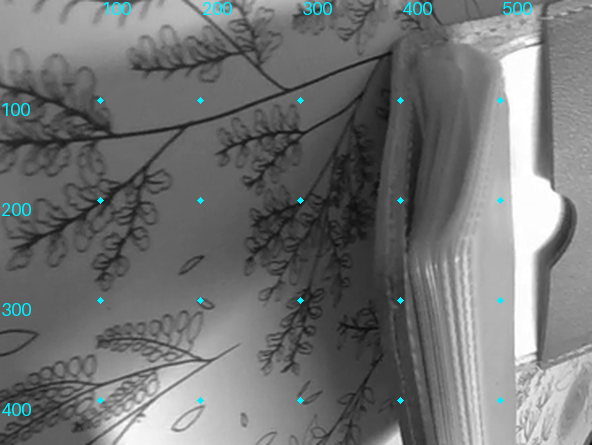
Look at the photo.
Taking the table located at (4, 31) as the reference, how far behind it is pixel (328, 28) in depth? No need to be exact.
4 centimetres

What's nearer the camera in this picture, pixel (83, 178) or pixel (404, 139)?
pixel (83, 178)

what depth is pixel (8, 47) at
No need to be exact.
7 centimetres

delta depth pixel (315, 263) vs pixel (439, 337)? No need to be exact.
2 centimetres

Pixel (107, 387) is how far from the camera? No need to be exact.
9 centimetres

